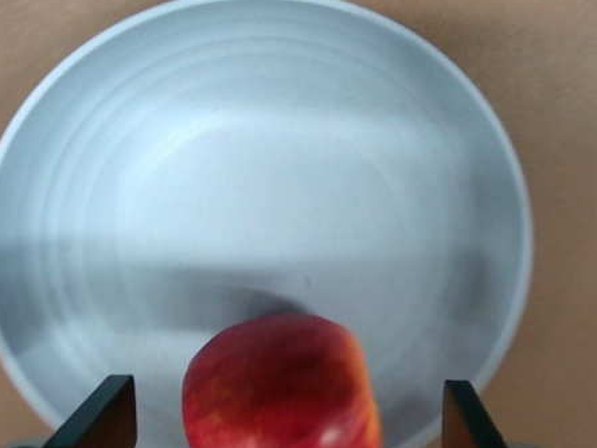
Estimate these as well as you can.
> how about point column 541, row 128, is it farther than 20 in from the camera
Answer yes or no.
no
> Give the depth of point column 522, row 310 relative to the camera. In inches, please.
9.3 in
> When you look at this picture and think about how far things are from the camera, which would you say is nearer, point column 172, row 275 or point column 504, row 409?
point column 172, row 275
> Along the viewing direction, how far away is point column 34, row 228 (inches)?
7.5 in
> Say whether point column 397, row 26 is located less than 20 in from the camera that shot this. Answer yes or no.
yes
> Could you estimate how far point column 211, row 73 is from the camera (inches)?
7.2 in
